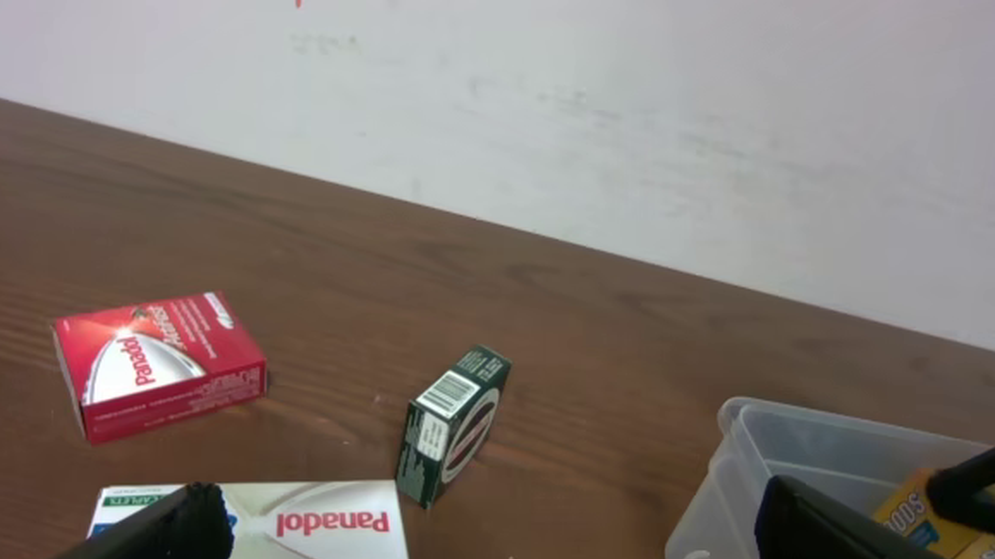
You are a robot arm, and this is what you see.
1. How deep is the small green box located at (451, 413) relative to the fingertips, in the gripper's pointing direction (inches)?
5.6 in ahead.
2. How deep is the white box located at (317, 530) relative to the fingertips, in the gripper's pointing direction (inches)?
3.9 in ahead.
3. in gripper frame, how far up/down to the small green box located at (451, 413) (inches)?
Shift 3.3 in down.
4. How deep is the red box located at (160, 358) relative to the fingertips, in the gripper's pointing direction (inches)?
7.0 in ahead.
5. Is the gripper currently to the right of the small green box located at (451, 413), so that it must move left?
Yes.
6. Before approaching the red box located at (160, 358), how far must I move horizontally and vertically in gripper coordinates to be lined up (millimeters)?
Move 166 mm left and 77 mm down.
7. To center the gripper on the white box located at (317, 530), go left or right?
Pretty sure it's left.
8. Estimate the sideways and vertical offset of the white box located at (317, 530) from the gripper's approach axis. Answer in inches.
It's 2.7 in left and 4.5 in down.
